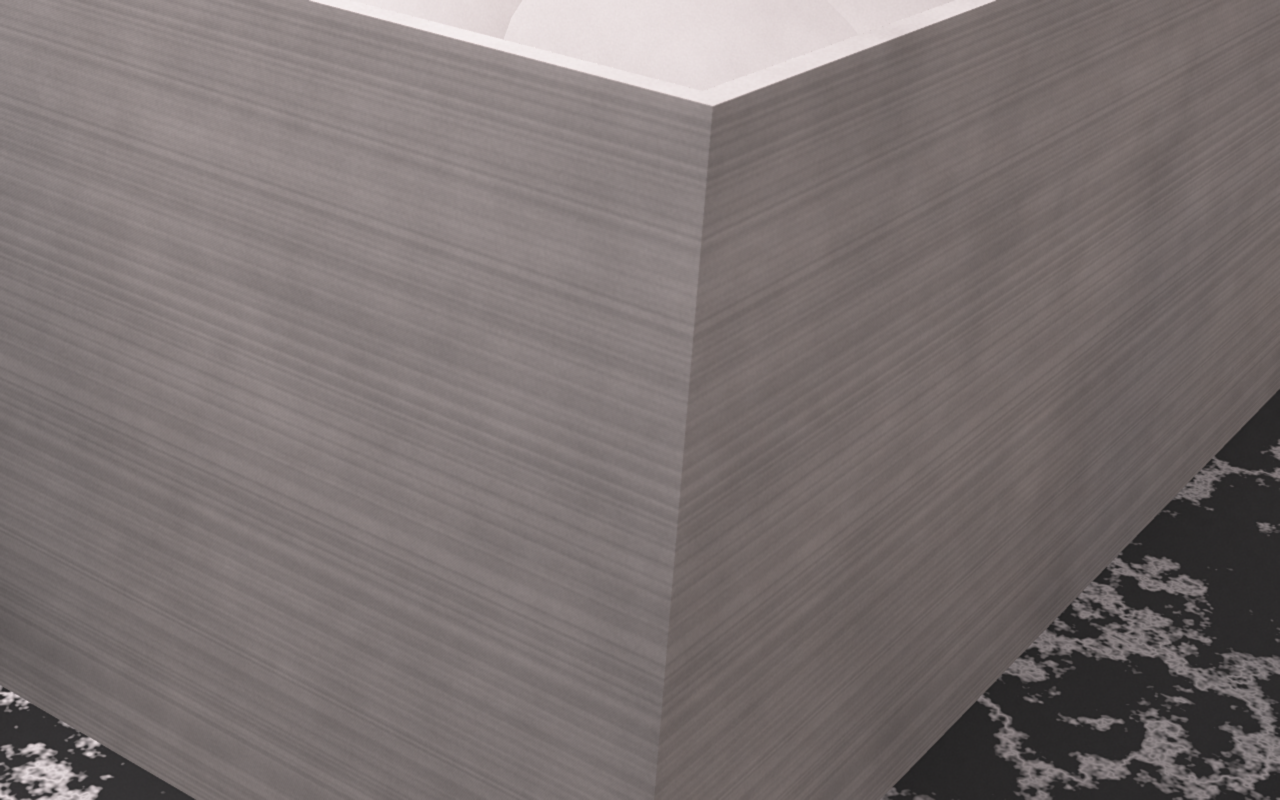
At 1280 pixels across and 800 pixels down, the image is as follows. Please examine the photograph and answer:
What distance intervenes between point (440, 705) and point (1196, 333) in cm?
33.2

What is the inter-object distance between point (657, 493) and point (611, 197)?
58mm

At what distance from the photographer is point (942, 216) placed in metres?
0.412

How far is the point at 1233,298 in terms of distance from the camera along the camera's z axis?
652mm

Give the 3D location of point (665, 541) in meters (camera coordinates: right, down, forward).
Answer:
(0.005, 0.027, 0.354)

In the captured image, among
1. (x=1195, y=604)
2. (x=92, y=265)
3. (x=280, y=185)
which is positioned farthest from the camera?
(x=1195, y=604)

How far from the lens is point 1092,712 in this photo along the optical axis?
0.542 meters

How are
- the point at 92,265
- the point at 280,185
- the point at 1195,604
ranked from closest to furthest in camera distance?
the point at 280,185
the point at 92,265
the point at 1195,604

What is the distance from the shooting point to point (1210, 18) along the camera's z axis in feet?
1.742

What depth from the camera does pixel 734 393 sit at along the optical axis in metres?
0.354

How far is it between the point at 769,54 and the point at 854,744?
24.9 cm

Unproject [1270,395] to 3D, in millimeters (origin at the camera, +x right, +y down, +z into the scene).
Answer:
(259, -2, 752)

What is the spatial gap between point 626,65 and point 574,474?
262 mm

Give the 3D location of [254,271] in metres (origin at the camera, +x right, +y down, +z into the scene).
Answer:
(-0.084, -0.028, 0.398)

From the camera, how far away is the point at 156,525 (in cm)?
45.0

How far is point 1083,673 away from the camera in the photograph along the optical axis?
1.838ft

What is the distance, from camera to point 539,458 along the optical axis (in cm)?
36.6

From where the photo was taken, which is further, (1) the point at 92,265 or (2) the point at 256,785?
(2) the point at 256,785

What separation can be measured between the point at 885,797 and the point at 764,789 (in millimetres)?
83

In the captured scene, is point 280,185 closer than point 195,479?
Yes

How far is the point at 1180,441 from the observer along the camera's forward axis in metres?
0.652

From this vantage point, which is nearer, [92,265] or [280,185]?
[280,185]

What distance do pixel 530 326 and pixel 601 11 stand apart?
0.878 ft
